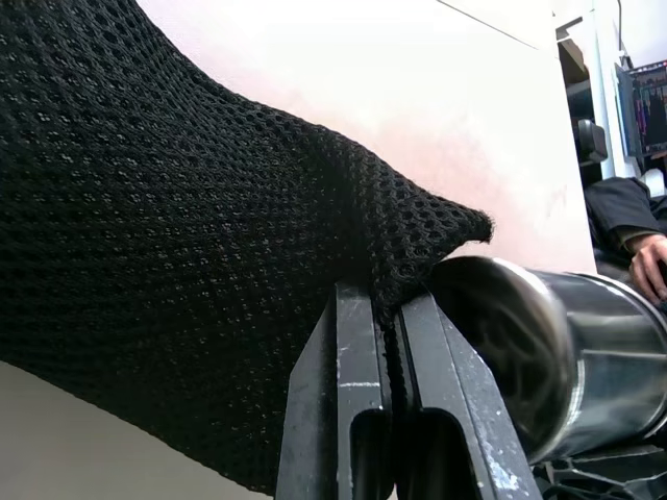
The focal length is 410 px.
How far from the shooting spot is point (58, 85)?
0.084 metres

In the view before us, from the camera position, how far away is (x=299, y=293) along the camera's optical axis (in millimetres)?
95

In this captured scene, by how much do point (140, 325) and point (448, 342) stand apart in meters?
0.066

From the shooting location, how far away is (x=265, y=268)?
3.80 inches

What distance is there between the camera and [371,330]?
0.065 meters

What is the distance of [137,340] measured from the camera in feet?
0.299

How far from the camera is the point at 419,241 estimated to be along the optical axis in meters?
0.077

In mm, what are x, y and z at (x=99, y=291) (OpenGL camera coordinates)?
(-51, -9, -88)

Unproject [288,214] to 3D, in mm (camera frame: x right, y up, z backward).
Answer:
(-11, 9, -104)

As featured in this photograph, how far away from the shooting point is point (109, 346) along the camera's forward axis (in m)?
0.091

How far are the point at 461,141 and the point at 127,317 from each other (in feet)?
0.954

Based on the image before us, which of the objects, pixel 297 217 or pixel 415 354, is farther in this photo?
pixel 297 217

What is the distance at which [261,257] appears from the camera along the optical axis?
97 mm

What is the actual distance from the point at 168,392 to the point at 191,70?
89mm

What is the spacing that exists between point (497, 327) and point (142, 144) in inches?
3.45

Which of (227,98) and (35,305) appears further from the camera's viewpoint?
(227,98)

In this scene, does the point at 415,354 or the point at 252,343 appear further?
the point at 252,343
